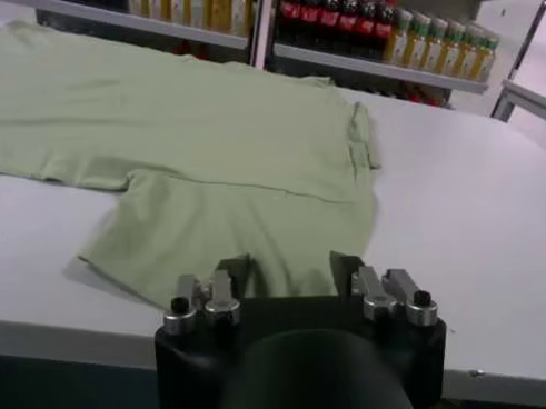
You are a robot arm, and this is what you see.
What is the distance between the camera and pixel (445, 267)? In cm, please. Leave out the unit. 25
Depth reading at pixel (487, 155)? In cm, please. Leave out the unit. 48
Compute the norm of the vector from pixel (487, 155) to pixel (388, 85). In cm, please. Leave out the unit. 132
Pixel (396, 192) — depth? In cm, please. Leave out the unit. 34
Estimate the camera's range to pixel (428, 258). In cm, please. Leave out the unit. 26
